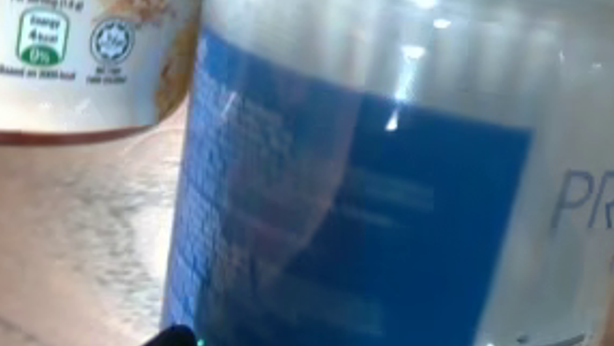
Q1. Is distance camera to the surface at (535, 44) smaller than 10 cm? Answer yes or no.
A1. yes

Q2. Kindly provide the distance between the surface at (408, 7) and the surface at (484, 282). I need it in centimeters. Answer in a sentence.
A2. The distance is about 3.5 cm.

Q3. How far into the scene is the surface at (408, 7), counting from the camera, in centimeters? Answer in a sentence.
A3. That's 7.8 cm.

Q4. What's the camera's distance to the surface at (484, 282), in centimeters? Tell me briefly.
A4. Roughly 8.6 cm from the viewpoint.

